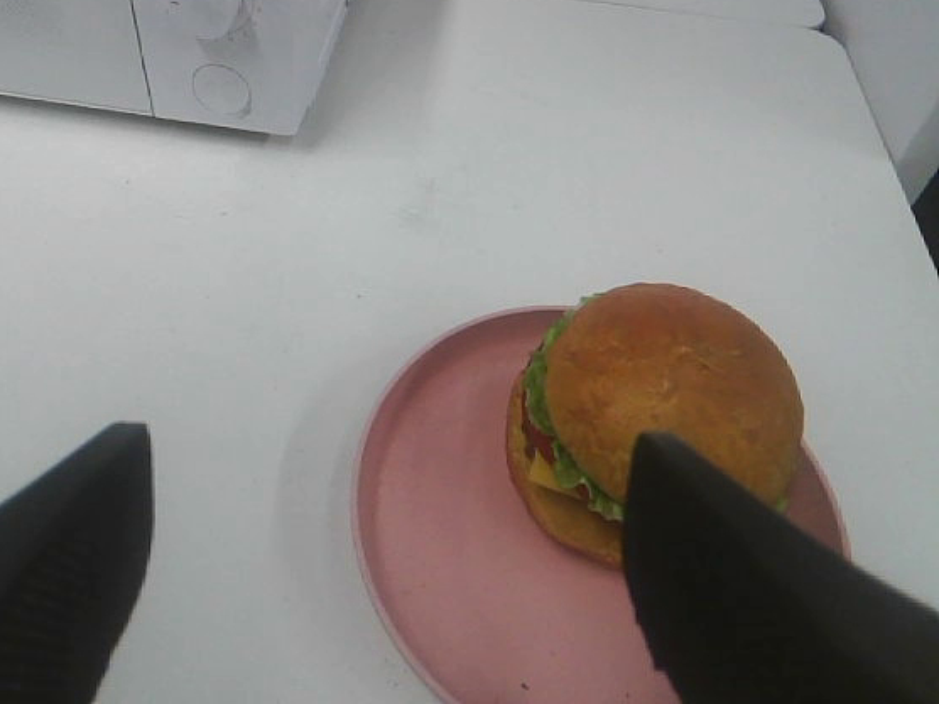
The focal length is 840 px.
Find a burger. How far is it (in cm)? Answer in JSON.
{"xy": [652, 409], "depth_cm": 28.9}
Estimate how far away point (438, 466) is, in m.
0.38
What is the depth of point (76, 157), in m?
0.53
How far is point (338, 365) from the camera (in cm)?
42.7
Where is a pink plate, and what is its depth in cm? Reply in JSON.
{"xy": [433, 554], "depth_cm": 35.4}
